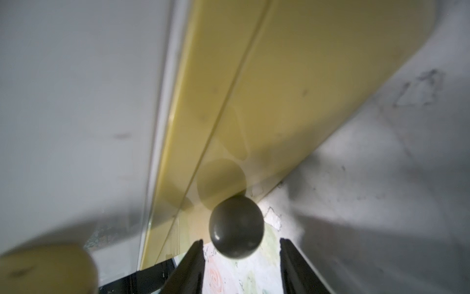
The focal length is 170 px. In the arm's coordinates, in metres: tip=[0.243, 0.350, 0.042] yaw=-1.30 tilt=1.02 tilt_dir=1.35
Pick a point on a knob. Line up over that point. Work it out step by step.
Knob: pixel (236, 226)
Going straight down, the gripper lands at: (272, 231)
Offset right in the picture ≈ 0.014 m (measured in the arm's xy plane; from this camera angle, the point appears left of the landing spot)
Offset up in the picture ≈ 0.019 m
Picture right, in the arm's axes = (cos(yaw), sin(yaw)) = (cos(-1.30), sin(-1.30)) = (0.267, -0.964)
Picture up, in the arm's axes = (-sin(yaw), cos(yaw)) = (0.964, 0.267)
Move = offset right × picture right + offset up × picture up = 0.014 × (0.267, -0.964) + 0.019 × (0.964, 0.267) = (0.022, -0.008) m
Target = tip + move = (0.243, 0.350) + (0.022, -0.008) = (0.265, 0.342) m
Distance to move = √(0.022² + (-0.008)²) = 0.023 m
Lined up before the move (within 0.02 m)? 0.023 ≥ 0.02, so no
